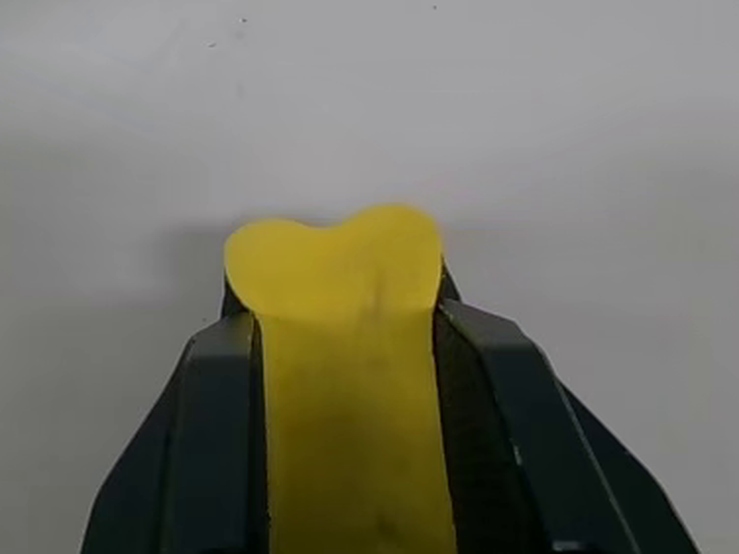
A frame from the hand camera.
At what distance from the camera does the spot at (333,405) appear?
About 9.2 centimetres from the camera.
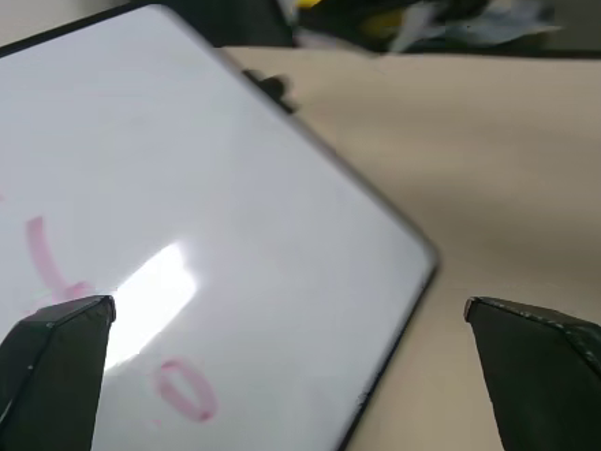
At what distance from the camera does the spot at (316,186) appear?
About 28.4 centimetres from the camera.
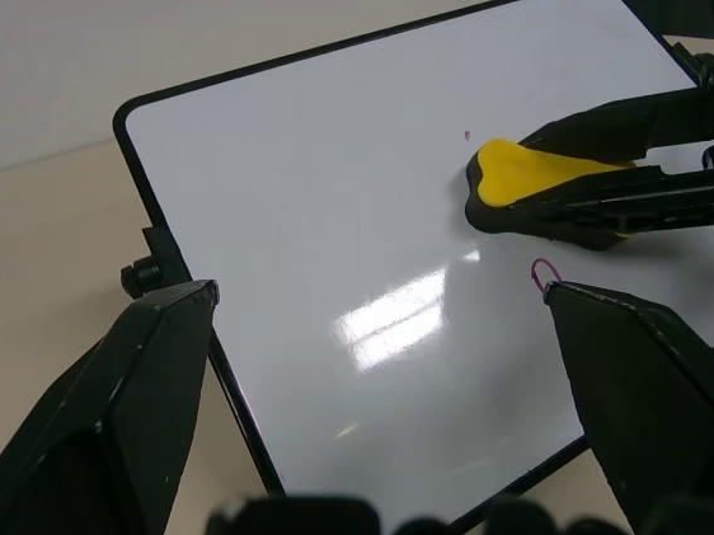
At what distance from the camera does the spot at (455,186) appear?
About 22.1 centimetres from the camera.
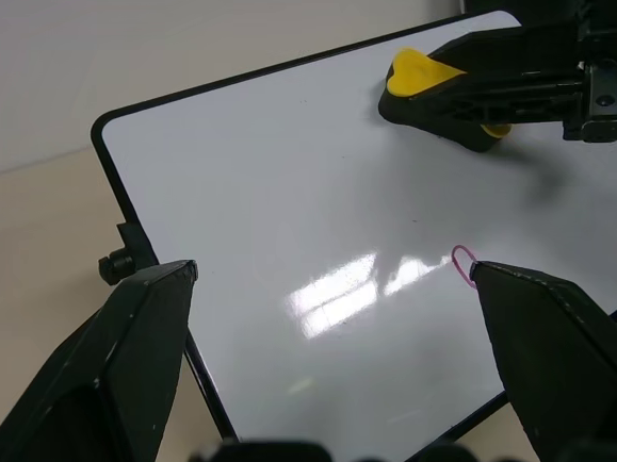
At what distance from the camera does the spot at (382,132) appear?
About 23.1 centimetres from the camera.
